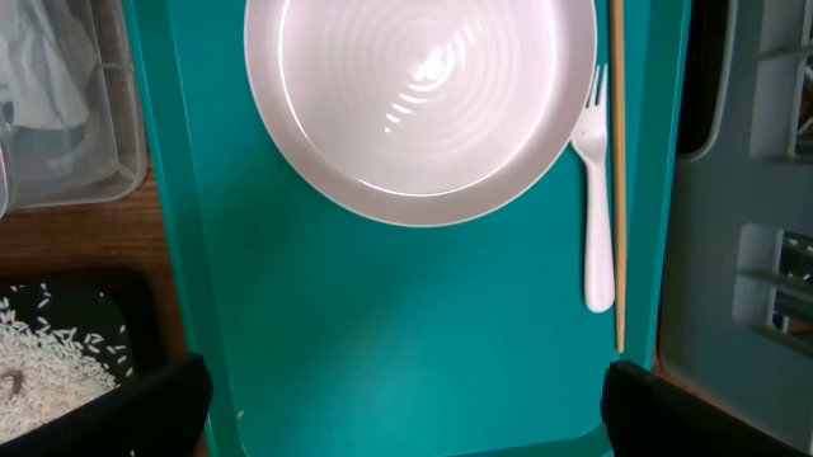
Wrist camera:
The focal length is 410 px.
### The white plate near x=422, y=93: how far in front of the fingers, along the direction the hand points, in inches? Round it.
7 inches or so.

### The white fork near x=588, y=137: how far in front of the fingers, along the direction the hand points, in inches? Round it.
7 inches or so.

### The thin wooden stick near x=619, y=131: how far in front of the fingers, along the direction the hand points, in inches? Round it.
7 inches or so.

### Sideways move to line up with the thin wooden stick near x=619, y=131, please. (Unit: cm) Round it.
Maybe 13 centimeters to the right.

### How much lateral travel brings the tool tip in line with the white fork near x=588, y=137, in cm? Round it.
Best guess: 11 centimeters to the right.

